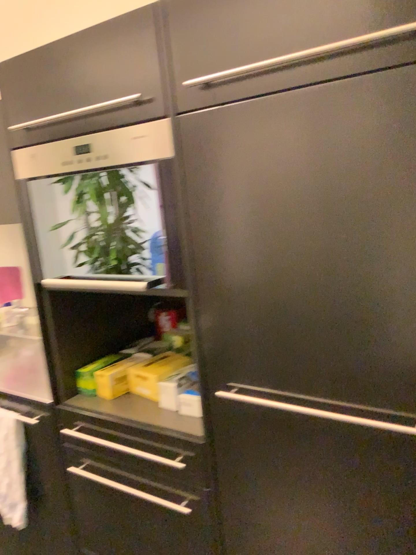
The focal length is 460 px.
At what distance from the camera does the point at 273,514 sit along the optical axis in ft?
3.51

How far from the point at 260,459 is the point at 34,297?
156 centimetres

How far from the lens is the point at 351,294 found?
0.84m

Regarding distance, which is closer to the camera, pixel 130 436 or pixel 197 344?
pixel 197 344

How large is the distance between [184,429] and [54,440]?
609 mm

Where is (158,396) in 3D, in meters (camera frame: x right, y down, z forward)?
(-0.14, 0.37, 1.36)

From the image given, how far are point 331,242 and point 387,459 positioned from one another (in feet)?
1.41

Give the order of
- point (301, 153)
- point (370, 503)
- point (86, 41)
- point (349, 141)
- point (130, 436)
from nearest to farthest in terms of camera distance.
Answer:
point (349, 141), point (301, 153), point (370, 503), point (86, 41), point (130, 436)

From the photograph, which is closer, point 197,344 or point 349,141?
point 349,141

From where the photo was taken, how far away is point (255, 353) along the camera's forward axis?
99 centimetres

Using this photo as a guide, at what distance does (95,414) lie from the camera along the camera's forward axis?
138 cm

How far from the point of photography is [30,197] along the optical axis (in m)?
1.34

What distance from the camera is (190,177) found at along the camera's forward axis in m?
0.98

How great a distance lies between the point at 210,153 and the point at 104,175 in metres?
0.35

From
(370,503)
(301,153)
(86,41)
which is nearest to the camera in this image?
(301,153)

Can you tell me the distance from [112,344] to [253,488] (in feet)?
2.34

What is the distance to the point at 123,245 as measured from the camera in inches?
45.4

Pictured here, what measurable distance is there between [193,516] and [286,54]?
112cm

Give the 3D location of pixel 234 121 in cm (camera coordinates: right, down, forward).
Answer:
(5, -29, 90)

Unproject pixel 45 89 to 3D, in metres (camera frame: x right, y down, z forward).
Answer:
(-0.42, -0.47, 1.19)

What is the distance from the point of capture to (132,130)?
1.06 meters

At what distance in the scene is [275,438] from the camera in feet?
3.31
